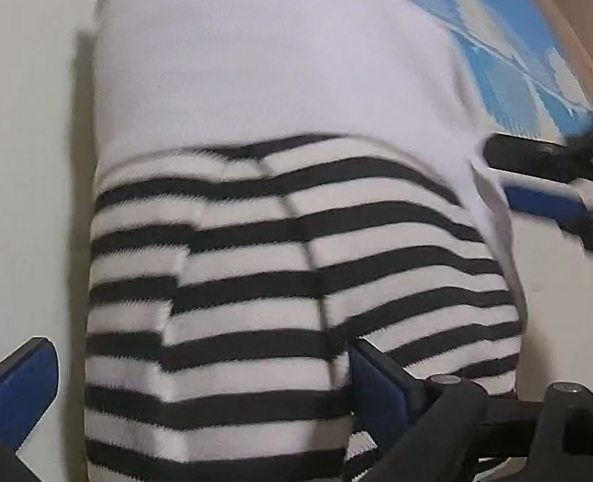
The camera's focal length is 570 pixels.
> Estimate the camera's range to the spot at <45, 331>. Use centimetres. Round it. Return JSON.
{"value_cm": 19}
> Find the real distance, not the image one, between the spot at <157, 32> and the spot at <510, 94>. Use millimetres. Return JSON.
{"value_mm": 574}
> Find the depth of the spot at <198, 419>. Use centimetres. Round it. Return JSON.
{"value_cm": 14}
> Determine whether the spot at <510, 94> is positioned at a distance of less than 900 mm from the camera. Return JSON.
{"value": true}
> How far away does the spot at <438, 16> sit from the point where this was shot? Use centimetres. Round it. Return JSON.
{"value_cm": 61}
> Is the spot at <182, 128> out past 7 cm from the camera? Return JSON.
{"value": true}
